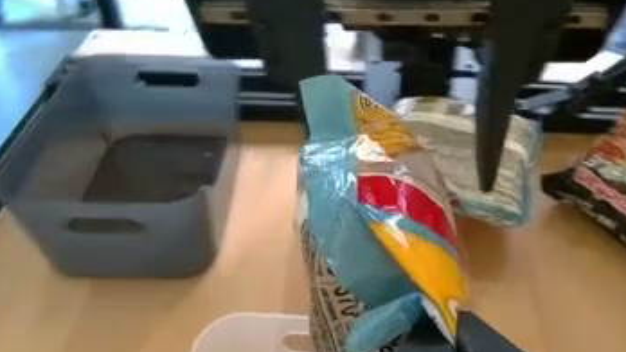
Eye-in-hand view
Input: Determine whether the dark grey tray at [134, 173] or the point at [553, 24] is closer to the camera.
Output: the point at [553, 24]
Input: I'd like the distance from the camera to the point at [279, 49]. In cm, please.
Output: Its depth is about 23.7 cm.
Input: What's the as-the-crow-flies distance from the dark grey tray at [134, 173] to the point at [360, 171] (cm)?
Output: Looks like 46.3 cm.
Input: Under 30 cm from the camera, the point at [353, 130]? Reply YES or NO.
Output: YES
